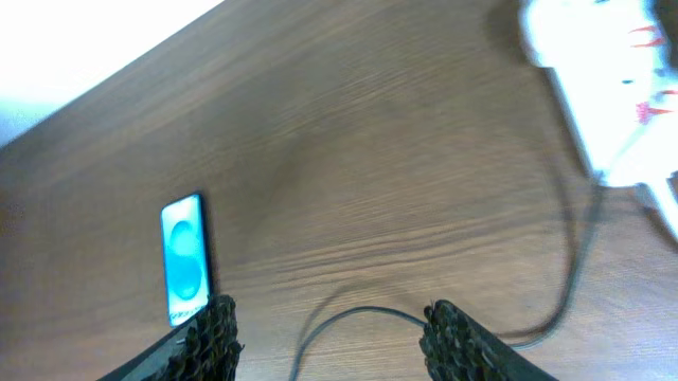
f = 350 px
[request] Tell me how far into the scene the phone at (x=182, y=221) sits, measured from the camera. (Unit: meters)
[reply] approximately 0.447 m
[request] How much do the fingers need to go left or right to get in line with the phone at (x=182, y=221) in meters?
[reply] left: 0.202 m
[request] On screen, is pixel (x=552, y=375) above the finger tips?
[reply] no
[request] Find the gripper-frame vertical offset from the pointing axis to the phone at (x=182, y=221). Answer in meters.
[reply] down: 0.153 m
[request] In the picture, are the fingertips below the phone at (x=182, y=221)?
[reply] yes
